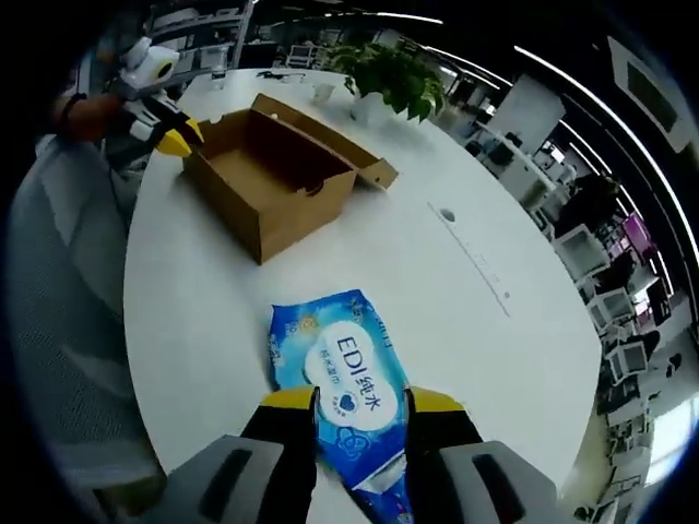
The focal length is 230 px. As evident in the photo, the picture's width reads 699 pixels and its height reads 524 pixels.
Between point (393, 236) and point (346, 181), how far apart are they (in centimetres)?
12.7

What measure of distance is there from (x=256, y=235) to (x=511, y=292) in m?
0.474

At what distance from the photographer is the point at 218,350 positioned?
198mm

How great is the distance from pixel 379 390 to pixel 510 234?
23.74 inches

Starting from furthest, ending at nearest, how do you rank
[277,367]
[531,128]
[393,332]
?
[531,128]
[393,332]
[277,367]

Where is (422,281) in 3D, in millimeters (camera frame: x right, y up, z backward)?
(92, 0, -338)

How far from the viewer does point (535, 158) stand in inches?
134.66

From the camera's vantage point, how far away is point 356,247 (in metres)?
0.331

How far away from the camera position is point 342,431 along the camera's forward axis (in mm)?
170

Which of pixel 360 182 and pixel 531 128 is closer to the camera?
pixel 360 182

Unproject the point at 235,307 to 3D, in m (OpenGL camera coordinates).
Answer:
(-0.138, -0.029, -0.229)

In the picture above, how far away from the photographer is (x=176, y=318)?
0.640ft

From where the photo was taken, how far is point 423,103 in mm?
501

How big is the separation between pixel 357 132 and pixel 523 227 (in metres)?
0.627

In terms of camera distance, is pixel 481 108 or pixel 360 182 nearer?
pixel 360 182

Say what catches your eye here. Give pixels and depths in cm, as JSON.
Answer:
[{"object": "blue wipes pack", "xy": [340, 377], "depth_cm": 19.4}, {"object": "table", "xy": [437, 285], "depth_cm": 34.5}, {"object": "open shoe box", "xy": [273, 175], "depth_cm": 35.5}]

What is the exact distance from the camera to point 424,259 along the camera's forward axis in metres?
0.365

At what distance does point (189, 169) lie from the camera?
0.277 m
